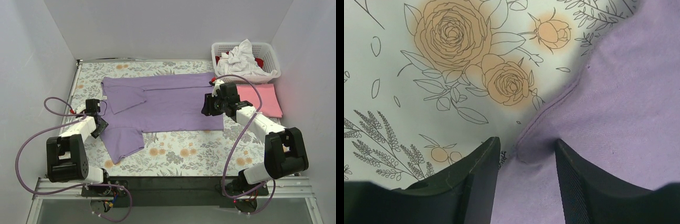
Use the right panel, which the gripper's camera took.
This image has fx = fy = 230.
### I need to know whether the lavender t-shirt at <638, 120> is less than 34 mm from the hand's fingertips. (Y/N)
N

